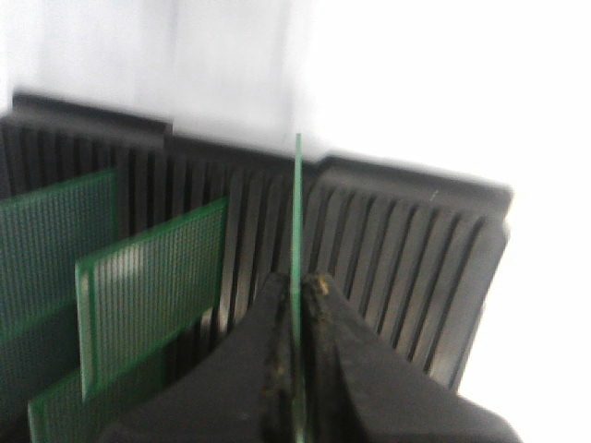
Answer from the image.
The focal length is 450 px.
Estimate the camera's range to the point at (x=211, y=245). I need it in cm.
21.5 cm

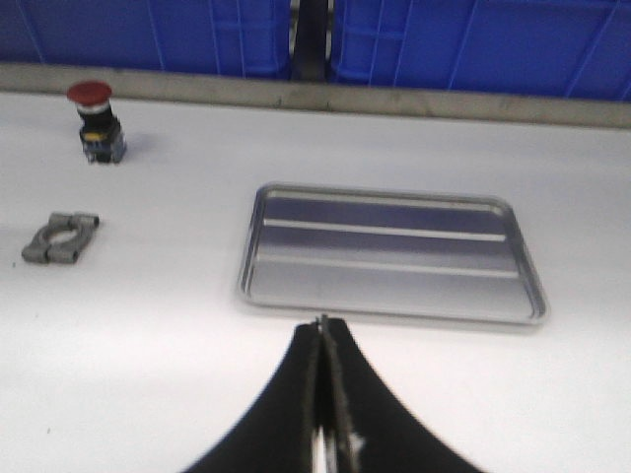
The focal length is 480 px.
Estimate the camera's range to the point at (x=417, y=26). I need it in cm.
51.0 cm

